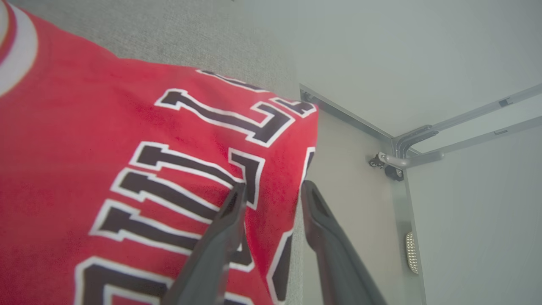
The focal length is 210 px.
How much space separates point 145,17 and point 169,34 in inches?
0.92

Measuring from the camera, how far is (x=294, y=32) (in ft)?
1.777

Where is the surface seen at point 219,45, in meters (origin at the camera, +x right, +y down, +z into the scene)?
(-0.056, -0.137, 0.226)

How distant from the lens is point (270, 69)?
26.5 cm

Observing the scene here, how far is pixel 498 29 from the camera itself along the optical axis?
472 millimetres

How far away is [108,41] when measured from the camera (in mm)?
158

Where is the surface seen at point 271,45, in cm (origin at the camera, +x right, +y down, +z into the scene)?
(0.0, -17.1, 28.6)

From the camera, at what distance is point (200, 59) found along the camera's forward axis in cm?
20.3

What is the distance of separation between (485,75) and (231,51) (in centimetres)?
78.2

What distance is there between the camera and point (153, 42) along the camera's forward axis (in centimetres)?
18.0

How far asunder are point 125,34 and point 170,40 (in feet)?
0.122

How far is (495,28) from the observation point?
470 millimetres

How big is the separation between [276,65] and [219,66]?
9.2 cm

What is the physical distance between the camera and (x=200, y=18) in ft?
0.737

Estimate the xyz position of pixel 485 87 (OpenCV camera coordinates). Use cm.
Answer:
(67.6, -26.0, 62.2)

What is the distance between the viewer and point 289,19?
1.678 feet
